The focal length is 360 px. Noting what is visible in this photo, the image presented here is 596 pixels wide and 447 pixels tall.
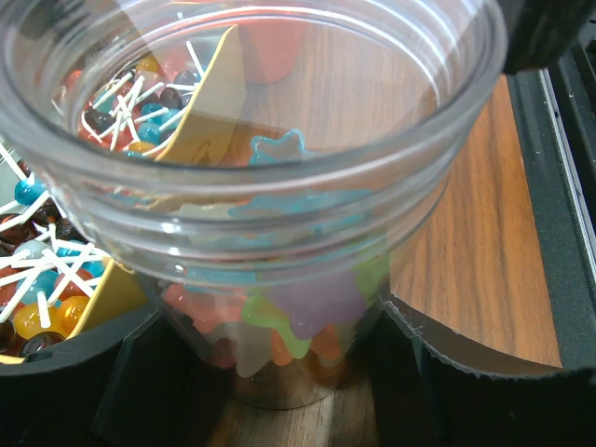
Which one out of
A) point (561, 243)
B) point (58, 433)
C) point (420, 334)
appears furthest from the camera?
point (561, 243)

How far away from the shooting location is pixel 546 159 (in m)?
0.227

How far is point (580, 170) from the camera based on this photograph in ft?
0.674

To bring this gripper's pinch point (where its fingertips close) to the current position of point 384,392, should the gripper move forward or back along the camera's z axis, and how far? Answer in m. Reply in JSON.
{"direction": "back", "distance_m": 0.039}

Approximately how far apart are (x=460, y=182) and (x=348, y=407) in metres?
0.127

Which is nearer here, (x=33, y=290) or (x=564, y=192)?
(x=33, y=290)

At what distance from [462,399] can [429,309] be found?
3.79 inches

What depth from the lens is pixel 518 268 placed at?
0.162m

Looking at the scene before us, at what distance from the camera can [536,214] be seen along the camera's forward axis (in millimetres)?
202

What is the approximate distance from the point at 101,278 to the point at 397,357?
0.084 metres

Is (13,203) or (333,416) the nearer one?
(333,416)

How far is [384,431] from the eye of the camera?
110 millimetres

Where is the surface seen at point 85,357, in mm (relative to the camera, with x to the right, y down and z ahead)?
(-43, 26, 71)

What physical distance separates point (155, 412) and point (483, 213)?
0.164 meters

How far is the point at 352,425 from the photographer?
12.6 cm

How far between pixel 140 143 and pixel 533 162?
23.0 cm

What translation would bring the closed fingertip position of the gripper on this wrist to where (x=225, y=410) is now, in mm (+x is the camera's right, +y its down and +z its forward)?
(-20, 41, -20)

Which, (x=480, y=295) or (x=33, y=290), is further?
(x=480, y=295)

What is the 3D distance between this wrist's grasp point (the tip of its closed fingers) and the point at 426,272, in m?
0.064

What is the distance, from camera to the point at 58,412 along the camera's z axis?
56 mm

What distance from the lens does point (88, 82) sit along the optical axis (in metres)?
0.083

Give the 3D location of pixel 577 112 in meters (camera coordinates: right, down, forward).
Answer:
(0.170, -0.071, 0.223)

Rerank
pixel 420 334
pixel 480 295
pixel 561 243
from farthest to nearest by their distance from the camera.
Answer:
pixel 561 243 > pixel 480 295 > pixel 420 334

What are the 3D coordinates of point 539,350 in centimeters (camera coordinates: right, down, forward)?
(9.3, 4.9, 14.1)

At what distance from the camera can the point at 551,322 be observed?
148mm

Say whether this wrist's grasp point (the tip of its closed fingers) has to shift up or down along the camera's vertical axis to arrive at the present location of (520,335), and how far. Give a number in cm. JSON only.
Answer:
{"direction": "down", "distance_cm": 2.0}

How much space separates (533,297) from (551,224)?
0.066 meters
